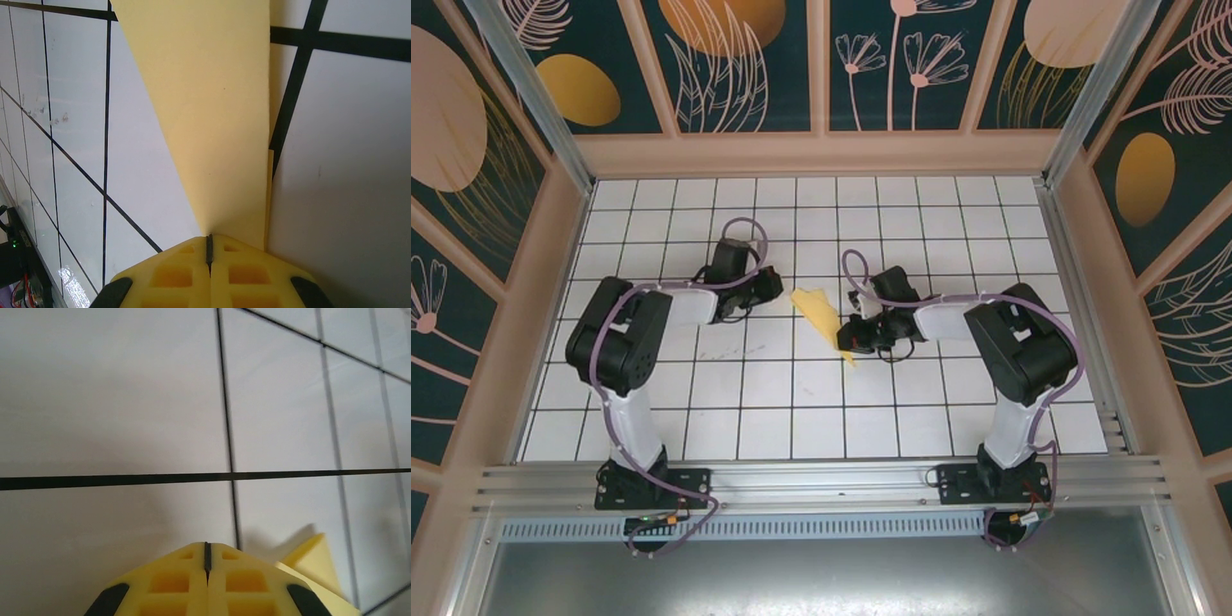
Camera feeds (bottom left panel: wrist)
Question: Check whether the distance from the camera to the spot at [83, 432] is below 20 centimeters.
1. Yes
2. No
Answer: 1

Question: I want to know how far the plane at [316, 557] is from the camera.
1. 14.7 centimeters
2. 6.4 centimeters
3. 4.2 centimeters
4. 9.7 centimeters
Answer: 1

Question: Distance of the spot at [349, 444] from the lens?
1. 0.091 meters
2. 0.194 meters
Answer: 2

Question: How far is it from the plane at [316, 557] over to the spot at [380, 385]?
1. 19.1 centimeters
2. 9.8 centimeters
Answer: 1

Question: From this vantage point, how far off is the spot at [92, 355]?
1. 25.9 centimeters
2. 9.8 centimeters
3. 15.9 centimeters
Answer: 2

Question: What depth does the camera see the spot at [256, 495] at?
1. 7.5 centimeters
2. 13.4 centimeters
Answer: 2

